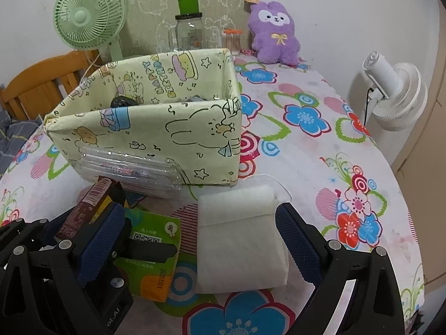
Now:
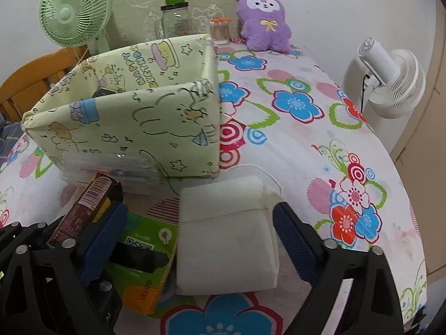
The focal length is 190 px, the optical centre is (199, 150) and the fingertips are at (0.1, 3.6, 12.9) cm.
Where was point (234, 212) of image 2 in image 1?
[249, 218]
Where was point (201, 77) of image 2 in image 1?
[230, 94]
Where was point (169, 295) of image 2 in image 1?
[191, 294]
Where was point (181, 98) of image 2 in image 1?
[214, 114]
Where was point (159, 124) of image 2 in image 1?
[189, 135]
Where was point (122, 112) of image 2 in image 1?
[154, 122]
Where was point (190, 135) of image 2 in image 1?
[216, 146]
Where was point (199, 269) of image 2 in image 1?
[217, 269]
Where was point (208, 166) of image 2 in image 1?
[228, 175]
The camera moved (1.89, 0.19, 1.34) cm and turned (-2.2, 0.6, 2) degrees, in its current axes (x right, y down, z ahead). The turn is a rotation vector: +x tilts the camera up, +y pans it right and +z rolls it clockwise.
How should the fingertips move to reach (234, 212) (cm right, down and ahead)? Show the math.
Match in image 1: (249, 218)
Lens distortion: too large to triangulate
Estimated depth ≈ 13.0 cm
Right of the camera ≈ 2.5 cm
Down from the camera ≈ 4.4 cm
Offset = (right, down, depth) - fingertips = (2.5, 4.4, 13.0) - (0.1, 3.6, 12.9) = (2.4, 0.8, 0.1) cm
Between the fingers? maybe
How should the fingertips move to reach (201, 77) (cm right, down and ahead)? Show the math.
Match in image 1: (230, 94)
Lens distortion: small
Corrected for the turn = (230, 94) rotated by (2.2, -0.6, -2) degrees = (226, 85)
Disparity in x = 226 - 201 = 25 px
Pixels from centre = 226 - 199 = 27 px
Depth = (focal length * move right - pixels from centre * move ahead) / disparity = (190 * 1.89 - 27 * 1.34) / 25 = (359.1 - 36.18) / 25 = 322.92 / 25 = 12.9 cm
Right of the camera ≈ 0.2 cm
Down from the camera ≈ -5.2 cm
Offset = (right, down, depth) - fingertips = (0.2, -5.2, 12.9) - (0.1, 3.6, 12.9) = (0.1, -8.8, 0.0) cm
Between the fingers? no
